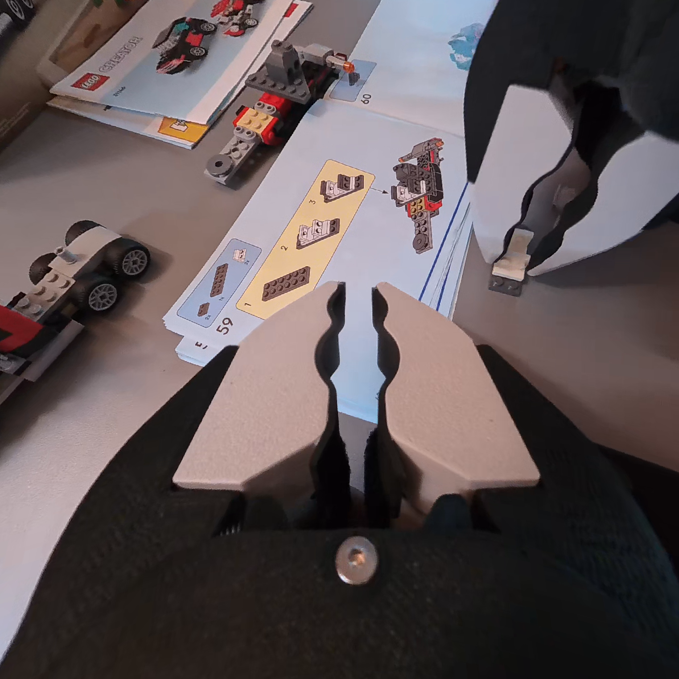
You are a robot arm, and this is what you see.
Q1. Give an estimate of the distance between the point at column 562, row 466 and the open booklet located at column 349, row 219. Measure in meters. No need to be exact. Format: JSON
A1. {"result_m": 0.18}

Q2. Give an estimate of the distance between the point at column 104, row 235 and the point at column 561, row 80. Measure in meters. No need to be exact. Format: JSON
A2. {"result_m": 0.22}

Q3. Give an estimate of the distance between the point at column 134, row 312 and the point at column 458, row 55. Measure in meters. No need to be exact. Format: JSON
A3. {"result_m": 0.30}

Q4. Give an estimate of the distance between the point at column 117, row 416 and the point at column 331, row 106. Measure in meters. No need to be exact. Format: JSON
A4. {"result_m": 0.23}

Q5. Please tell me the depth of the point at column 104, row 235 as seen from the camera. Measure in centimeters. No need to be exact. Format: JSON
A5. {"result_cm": 19}

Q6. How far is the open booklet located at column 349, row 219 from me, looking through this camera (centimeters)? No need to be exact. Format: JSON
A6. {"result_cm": 21}

